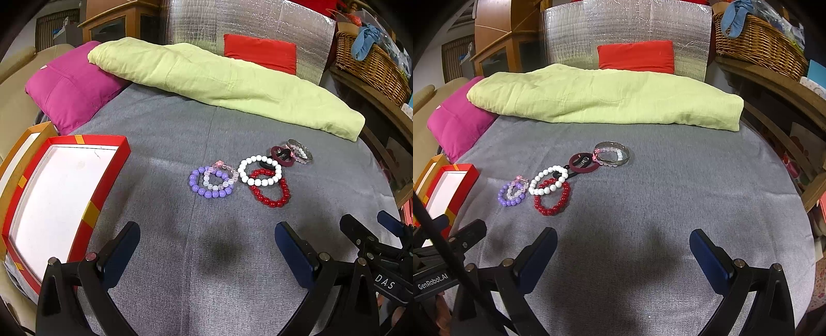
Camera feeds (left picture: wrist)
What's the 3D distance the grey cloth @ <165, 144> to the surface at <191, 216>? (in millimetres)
~140 millimetres

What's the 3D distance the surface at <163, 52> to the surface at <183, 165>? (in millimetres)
~317 millimetres

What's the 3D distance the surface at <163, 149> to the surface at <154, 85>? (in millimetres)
~217 millimetres

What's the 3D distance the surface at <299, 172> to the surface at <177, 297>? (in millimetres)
~255 millimetres

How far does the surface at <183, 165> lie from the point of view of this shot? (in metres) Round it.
About 0.23 metres from the camera.

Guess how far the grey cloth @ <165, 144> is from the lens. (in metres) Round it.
Maybe 0.26 metres.

